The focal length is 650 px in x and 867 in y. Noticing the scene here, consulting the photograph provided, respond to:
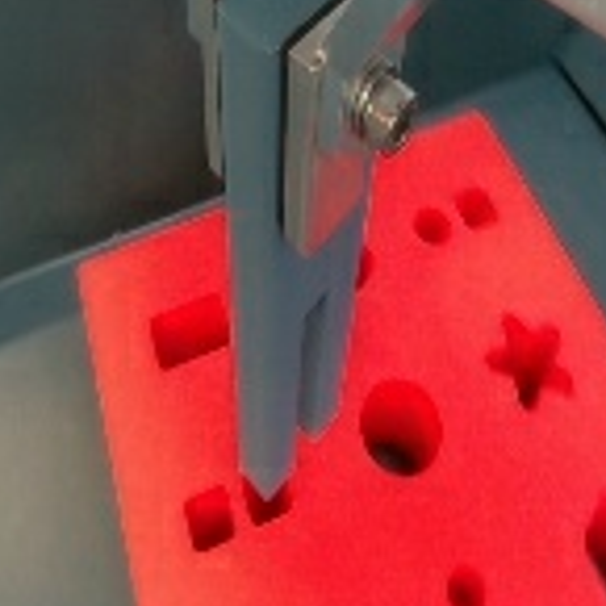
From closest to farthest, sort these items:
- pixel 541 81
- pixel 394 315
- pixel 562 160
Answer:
pixel 394 315, pixel 562 160, pixel 541 81

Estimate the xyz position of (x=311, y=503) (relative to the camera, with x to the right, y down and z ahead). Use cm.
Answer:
(0.3, 6.2, 27.1)

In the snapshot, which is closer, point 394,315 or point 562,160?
point 394,315

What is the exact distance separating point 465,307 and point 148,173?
188mm

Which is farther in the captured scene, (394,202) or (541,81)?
(541,81)

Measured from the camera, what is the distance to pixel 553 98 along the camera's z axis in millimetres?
453

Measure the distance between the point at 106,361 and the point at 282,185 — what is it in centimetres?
18.1

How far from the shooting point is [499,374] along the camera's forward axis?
0.988 feet

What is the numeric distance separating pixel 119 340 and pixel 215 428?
0.058 metres

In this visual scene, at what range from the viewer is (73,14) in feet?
1.042

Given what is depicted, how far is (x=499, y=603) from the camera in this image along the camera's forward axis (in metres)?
0.257

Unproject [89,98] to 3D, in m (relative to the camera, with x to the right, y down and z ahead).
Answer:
(-0.114, -0.082, 0.341)

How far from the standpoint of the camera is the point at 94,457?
32.9 centimetres

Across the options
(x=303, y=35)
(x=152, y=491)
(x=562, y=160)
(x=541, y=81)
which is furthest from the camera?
(x=541, y=81)

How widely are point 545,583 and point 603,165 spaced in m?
0.243

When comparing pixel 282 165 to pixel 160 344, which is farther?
pixel 160 344

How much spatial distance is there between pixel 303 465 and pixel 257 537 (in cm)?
3.0

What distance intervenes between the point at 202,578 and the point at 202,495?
27 mm

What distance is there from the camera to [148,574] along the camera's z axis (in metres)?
0.256

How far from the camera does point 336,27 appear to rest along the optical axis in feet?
0.390

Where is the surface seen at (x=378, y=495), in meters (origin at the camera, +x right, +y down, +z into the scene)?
(0.031, 0.060, 0.274)

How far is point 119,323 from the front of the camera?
0.306m

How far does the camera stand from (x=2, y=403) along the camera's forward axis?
1.111 ft
